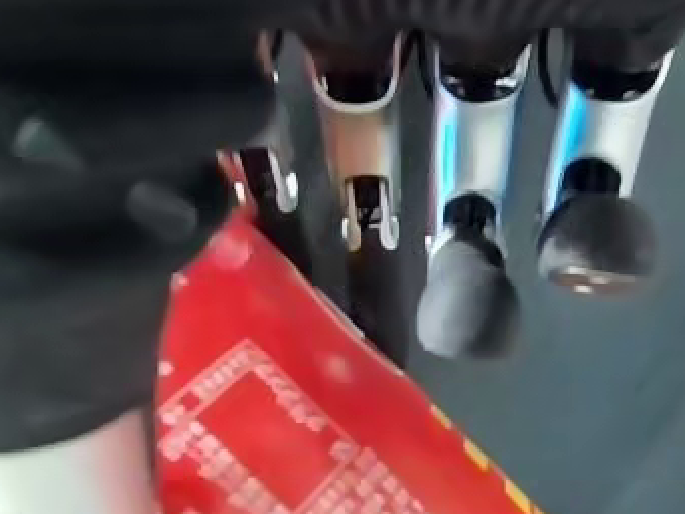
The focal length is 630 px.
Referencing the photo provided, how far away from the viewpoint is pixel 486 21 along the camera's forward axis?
7.4 centimetres

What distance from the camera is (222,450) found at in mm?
100

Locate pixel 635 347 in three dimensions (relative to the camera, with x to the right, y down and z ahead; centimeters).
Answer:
(23.5, 7.1, 48.4)

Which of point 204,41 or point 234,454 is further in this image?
point 234,454

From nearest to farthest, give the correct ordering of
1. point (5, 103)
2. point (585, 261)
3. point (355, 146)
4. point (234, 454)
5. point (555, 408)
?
point (5, 103), point (234, 454), point (585, 261), point (355, 146), point (555, 408)

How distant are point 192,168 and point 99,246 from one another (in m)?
0.010

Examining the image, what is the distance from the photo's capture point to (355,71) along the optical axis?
0.445ft

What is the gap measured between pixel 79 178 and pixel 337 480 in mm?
67

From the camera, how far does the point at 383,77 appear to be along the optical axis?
137 mm

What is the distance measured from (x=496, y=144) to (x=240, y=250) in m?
0.068

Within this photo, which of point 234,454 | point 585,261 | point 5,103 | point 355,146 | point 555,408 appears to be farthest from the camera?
point 555,408

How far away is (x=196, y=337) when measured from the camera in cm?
10.6

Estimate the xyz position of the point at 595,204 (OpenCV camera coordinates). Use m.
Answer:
(0.050, -0.010, 0.124)

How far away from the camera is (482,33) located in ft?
0.248

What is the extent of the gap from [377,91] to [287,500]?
0.278 feet

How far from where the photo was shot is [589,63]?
0.399 feet

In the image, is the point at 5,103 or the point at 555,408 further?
the point at 555,408

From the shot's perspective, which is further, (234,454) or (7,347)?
(234,454)

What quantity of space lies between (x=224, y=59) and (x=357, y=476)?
69mm

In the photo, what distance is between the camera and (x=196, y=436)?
0.330 feet

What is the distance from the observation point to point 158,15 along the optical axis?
0.167 feet

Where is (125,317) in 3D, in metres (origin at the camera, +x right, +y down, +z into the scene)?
(-0.019, 0.006, 0.059)

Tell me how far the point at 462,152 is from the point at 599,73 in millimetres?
36
